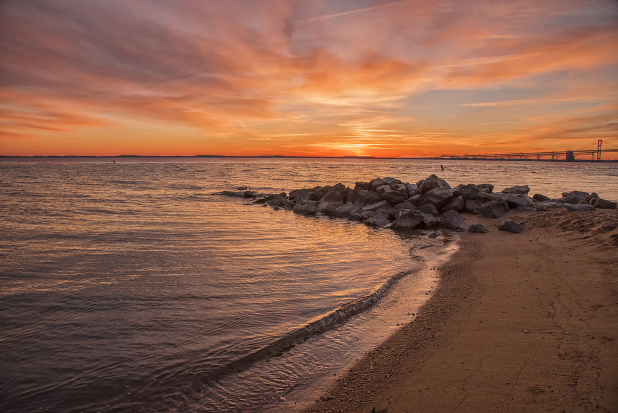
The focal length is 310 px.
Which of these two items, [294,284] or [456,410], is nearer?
[456,410]

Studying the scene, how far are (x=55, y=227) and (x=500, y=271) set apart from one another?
16.1 m

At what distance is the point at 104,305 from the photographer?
241 inches

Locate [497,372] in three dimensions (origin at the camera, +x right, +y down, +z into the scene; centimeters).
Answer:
(242, 213, 402)

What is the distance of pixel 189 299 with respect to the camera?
6.40 metres

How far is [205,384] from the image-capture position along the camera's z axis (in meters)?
4.09

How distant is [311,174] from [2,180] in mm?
46021

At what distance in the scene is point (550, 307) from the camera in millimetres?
5801

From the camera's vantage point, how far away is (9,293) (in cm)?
664

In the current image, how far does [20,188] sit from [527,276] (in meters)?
39.4

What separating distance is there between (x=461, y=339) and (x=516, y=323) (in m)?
1.14

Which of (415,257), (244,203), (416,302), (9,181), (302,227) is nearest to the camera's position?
(416,302)

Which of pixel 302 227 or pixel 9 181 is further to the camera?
pixel 9 181

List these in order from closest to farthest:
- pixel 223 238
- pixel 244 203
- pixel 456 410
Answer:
pixel 456 410 < pixel 223 238 < pixel 244 203

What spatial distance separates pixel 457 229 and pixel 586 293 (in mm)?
7659

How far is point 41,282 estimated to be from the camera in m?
7.20

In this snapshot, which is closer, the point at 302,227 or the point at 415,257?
the point at 415,257

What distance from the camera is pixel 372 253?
10273 millimetres

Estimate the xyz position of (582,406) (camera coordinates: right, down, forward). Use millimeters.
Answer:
(2856, 2086, 3279)

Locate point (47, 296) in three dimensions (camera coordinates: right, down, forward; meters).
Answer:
(-5.41, 1.86, 6.50)

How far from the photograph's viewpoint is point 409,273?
332 inches

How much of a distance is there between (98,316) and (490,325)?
6955 mm

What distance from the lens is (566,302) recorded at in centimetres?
589
